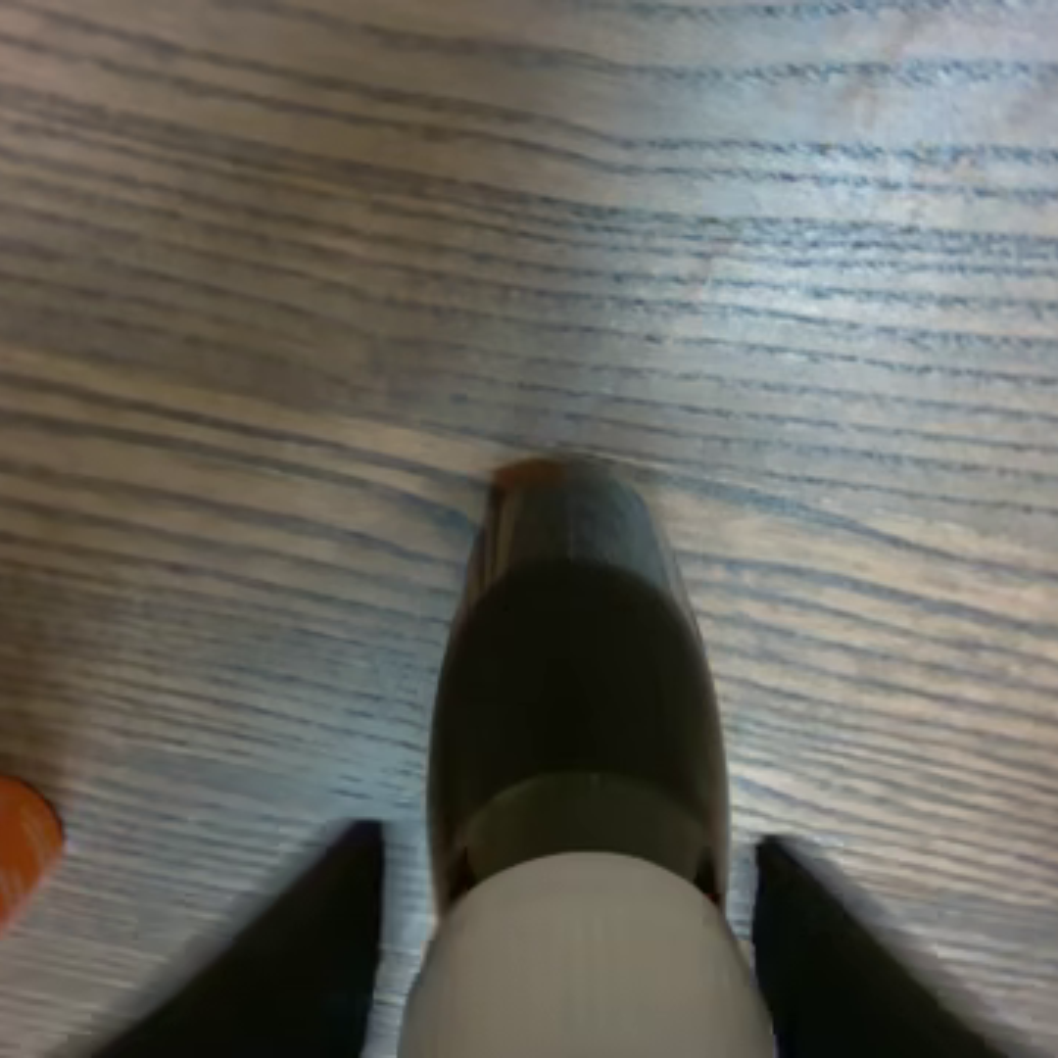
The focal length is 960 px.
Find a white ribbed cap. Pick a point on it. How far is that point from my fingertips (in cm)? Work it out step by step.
Where the fingertips would meet: pixel (555, 869), depth ≈ 9.5 cm
White ribbed cap: pixel (583, 965), depth ≈ 6.9 cm
Ahead = object depth - fingertip depth = 6.9 - 9.5 = -2.6 cm
Right of the fingertips ≈ 0.2 cm
Down from the fingertips ≈ -0.2 cm
Straight-line distance = sqrt(ahead^2 + right^2 + down^2) = sqrt((-2.6)^2 + 0.2^2 + (-0.2)^2) = 2.6 cm
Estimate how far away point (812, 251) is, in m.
0.15
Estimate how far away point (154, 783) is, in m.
0.18
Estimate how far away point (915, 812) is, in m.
0.18
